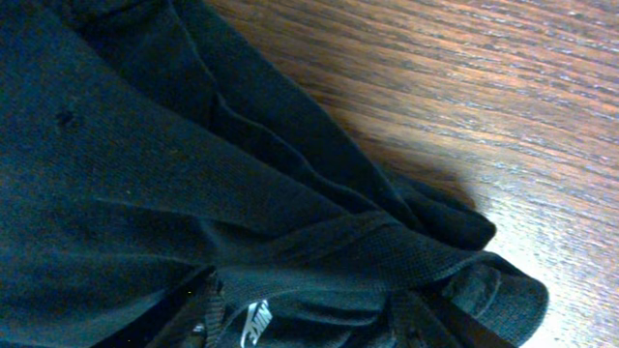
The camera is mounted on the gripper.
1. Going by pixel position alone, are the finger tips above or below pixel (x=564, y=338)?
above
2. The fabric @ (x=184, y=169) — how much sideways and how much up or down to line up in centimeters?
3.2 cm left; 3.8 cm up
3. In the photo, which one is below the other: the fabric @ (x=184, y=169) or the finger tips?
the finger tips
